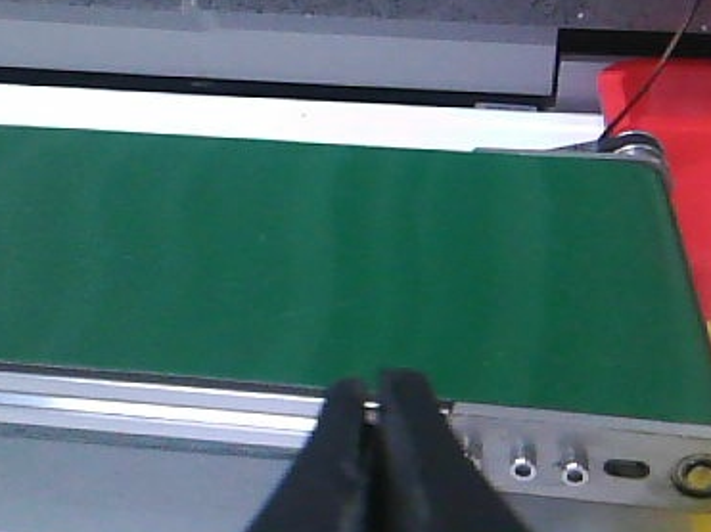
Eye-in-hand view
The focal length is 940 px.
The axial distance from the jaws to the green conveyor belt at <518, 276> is 7.3 inches.
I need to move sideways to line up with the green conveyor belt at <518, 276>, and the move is 1.8 inches right.
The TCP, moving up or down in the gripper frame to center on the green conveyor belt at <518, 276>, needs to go 2.5 inches down.
